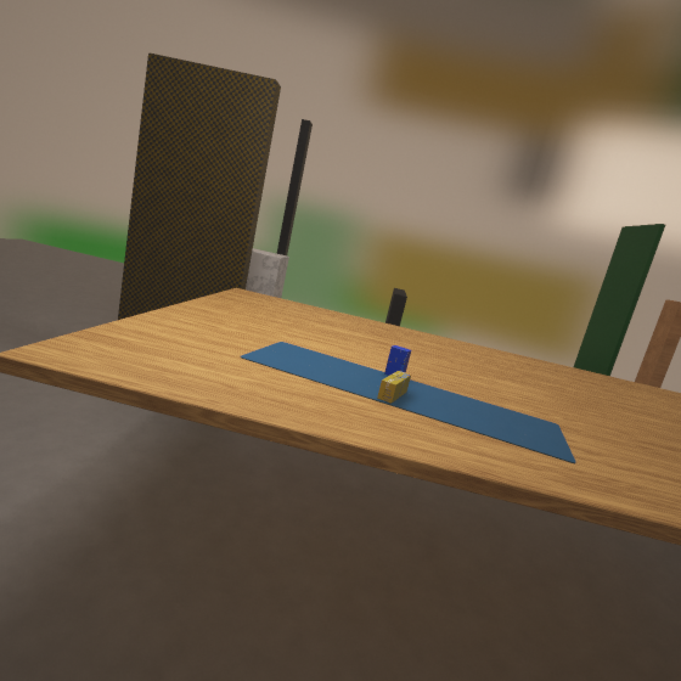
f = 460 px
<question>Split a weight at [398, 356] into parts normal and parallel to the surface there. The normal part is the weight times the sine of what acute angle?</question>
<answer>1 deg</answer>
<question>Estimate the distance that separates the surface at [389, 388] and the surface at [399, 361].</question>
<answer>182 mm</answer>
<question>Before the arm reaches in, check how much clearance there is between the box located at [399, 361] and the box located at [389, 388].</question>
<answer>75 mm</answer>
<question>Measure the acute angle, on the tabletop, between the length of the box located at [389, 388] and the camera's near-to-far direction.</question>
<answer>22 deg</answer>
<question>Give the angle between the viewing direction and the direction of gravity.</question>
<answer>77 deg</answer>
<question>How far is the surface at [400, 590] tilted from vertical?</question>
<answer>90 deg</answer>
